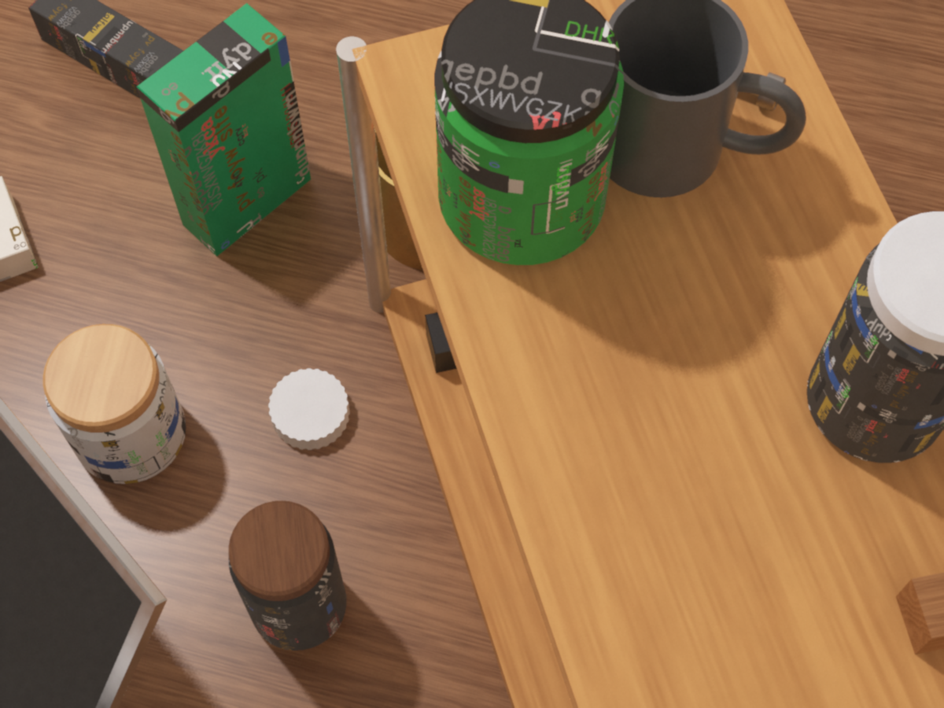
Input: Camera distance of the box at pixel (228, 127)? A rough figure will do.
Output: 1013 millimeters
Input: Tell me the distance between the camera and the surface at (191, 166). A rough figure will do.
Output: 1010 millimeters
Input: Checking: how far is the jar at pixel (287, 575) from my camera right now? A rough figure will do.
Output: 884 millimeters
Input: Need depth of the mug at pixel (687, 64) from the camera. A rough figure will do.
Output: 790 millimeters
Input: Camera-to-cap at pixel (309, 409) range? A rough figure will do.
Output: 1047 millimeters
Input: please estimate depth for the surface at (503, 181)
A rough figure will do.
Output: 696 millimeters
Input: Which of these is closer to the viewer: the surface at (147, 138) or the surface at (247, 23)?
Output: the surface at (247, 23)
Input: From this vantage point, how far off is the surface at (120, 38)? A rough figure will do.
Output: 1156 millimeters
